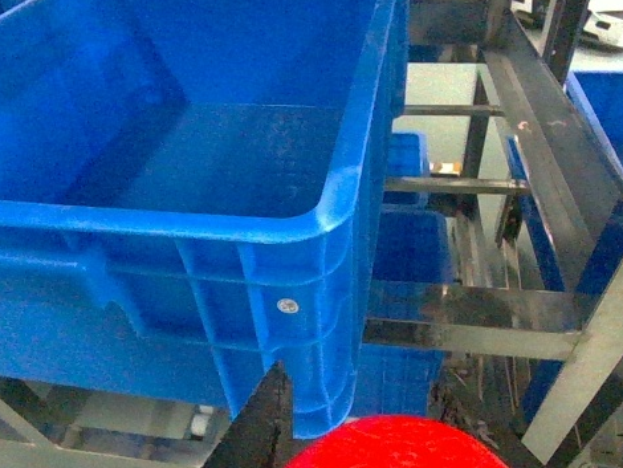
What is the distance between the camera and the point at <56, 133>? 51 cm
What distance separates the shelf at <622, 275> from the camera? 33 cm
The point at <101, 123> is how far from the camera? 59 cm
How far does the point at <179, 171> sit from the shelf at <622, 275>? 42 cm
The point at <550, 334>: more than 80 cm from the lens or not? no
